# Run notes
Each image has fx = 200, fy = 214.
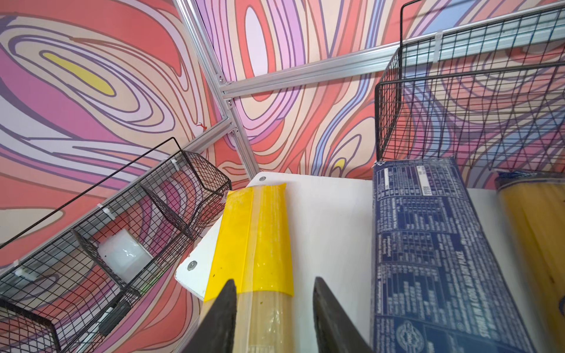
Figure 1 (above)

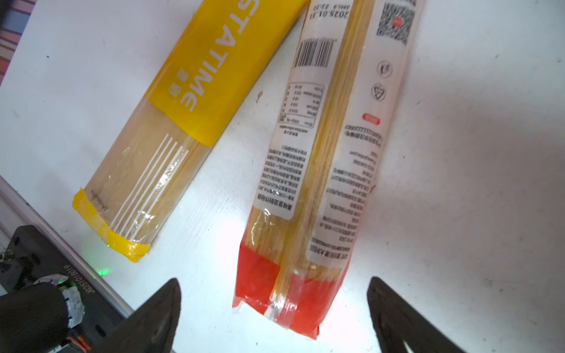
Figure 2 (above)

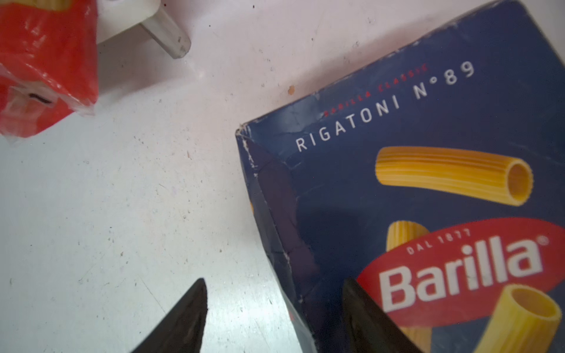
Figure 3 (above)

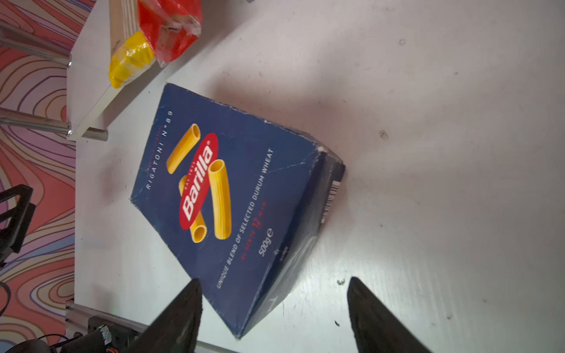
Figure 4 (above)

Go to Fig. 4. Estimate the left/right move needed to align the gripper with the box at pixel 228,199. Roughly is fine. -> 3 cm to the left
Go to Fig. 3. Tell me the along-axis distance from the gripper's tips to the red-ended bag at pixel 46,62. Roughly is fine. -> 6 cm
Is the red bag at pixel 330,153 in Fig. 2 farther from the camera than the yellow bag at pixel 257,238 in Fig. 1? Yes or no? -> No
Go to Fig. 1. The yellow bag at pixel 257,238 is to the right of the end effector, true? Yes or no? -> No
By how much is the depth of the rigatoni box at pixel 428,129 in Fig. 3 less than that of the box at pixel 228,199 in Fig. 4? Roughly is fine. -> 6 cm
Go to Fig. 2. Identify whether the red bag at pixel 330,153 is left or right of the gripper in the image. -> Right
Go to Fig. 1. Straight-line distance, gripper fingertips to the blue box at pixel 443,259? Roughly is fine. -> 11 cm
